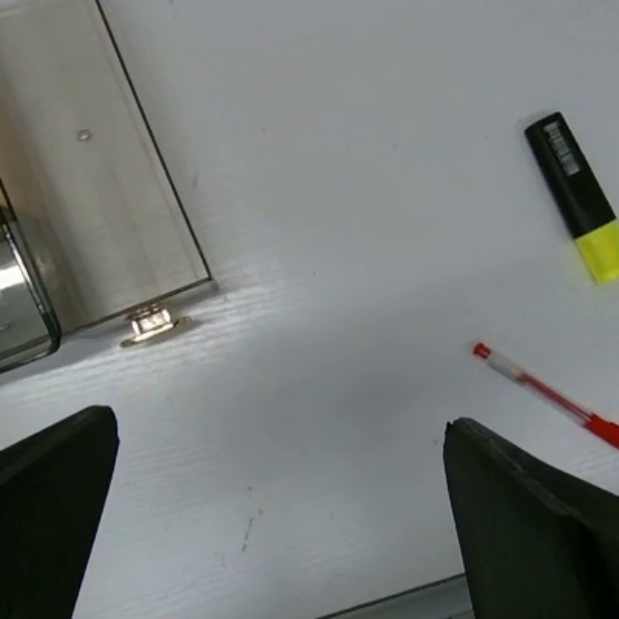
Figure out the distance from the fingertips to the red pen. The separation between the fingertips and the red pen measures 30.2 cm.
How far ahead of the fingertips is the yellow highlighter, measured along the gripper's pointing direction? For the fingertips to be even with the yellow highlighter, the arm must advance 21.0 cm.
In this wrist-cam shot, is the yellow highlighter right of the fingers? Yes
